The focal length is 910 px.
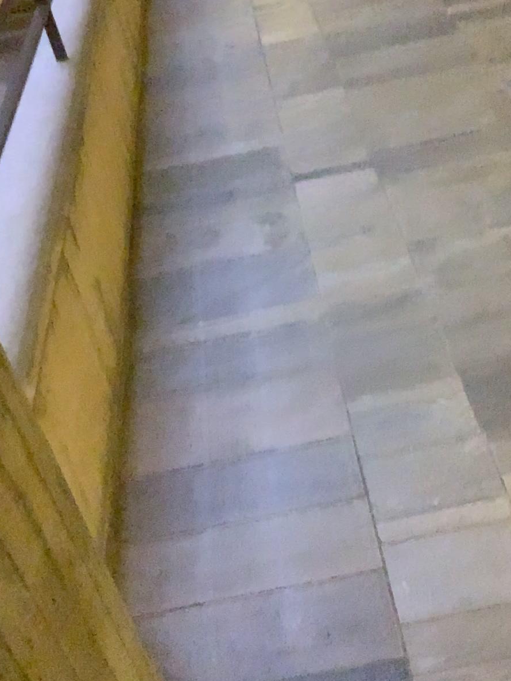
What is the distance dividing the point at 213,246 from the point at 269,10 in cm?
235

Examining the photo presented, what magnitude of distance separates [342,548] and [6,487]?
39.1 inches

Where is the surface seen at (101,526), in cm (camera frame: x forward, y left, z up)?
(210, 35, -42)

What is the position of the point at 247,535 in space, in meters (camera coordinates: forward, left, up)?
(2.10, 0.02, -0.44)

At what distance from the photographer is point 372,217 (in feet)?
10.1

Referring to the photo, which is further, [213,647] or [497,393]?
[497,393]

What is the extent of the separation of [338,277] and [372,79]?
59.3 inches

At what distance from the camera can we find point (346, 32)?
14.7 ft

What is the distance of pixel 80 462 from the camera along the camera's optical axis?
1984 millimetres

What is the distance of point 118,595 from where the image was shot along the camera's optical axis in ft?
6.61

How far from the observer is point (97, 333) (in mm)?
2182

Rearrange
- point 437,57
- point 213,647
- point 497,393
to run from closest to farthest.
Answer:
point 213,647
point 497,393
point 437,57

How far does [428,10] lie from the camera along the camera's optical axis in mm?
4518

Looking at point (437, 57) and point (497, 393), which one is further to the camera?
point (437, 57)

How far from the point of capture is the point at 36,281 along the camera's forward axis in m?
2.25

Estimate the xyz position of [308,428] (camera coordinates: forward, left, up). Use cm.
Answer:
(234, -13, -22)

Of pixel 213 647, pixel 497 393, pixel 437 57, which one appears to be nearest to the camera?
pixel 213 647

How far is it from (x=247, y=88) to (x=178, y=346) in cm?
185

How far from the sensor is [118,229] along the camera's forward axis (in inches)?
99.4

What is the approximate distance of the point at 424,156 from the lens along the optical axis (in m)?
3.34

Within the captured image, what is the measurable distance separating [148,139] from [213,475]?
77.9 inches

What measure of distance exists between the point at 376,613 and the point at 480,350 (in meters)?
0.85
